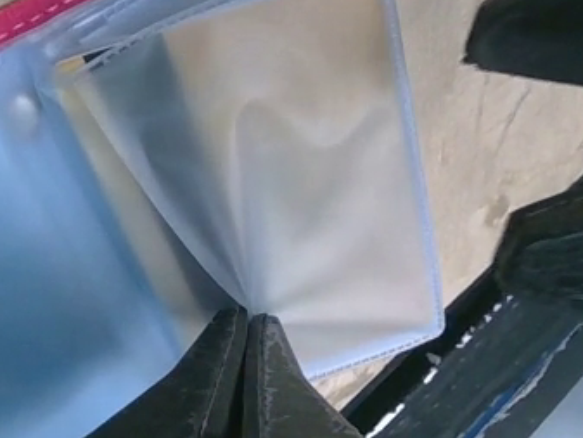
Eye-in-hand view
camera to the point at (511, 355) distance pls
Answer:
Approx. 30.8 centimetres
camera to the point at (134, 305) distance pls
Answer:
Approx. 14.9 centimetres
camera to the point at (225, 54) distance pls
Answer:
Approx. 11.9 centimetres
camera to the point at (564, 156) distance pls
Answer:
Approx. 27.5 centimetres
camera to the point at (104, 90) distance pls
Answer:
Approx. 12.1 centimetres
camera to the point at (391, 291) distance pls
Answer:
Approx. 15.2 centimetres
